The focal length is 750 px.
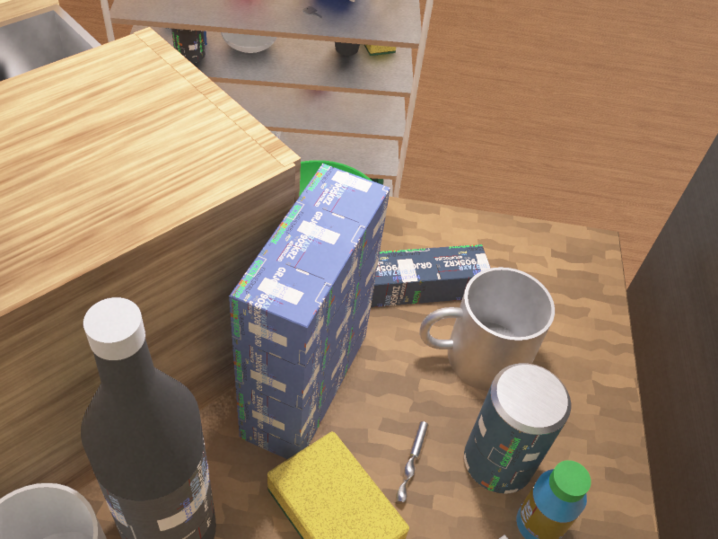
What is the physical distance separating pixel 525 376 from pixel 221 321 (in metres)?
0.258

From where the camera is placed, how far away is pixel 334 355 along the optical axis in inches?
25.60

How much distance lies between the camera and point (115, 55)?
2.082ft

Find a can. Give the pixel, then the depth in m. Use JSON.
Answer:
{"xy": [516, 427], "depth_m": 0.592}

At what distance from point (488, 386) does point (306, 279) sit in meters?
0.282

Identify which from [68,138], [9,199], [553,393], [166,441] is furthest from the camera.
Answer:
[553,393]

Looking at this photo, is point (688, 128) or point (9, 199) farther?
point (688, 128)

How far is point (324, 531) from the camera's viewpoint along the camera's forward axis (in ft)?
2.007

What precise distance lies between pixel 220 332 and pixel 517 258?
0.383 m

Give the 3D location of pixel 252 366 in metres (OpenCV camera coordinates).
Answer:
(-0.083, 0.076, 0.588)

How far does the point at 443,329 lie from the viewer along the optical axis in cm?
79.4

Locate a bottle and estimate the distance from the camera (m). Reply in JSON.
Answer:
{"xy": [144, 434], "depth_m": 0.456}

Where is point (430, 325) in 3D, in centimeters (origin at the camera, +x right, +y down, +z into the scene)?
(6.8, 5.4, 71.9)

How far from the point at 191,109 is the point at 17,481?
32.0cm

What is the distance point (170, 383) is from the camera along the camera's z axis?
474 mm

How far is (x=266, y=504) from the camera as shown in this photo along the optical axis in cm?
65.6

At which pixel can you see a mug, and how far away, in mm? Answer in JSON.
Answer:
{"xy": [503, 313], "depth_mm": 784}

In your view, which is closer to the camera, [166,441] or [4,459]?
[166,441]

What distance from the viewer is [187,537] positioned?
569 millimetres

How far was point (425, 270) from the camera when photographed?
0.792 metres
